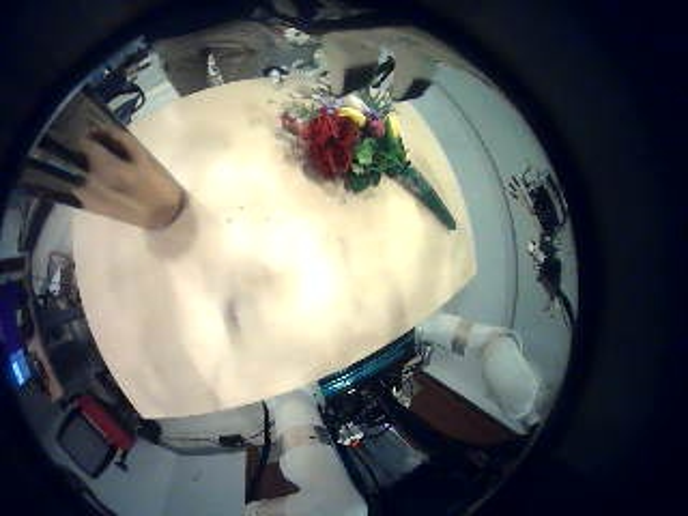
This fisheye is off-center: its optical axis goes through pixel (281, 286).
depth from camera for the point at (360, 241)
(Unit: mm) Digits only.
294
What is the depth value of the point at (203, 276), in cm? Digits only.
26.0
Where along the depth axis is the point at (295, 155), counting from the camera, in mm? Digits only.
263
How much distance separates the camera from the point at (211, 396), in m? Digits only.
0.282
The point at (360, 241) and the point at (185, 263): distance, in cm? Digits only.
32.7
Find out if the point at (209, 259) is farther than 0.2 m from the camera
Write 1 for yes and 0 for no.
1
